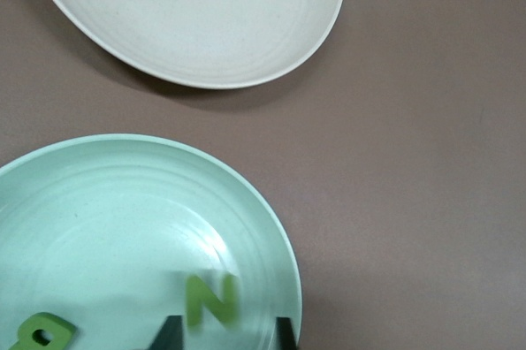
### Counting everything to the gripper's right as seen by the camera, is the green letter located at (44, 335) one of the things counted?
no

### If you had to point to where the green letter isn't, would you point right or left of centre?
right

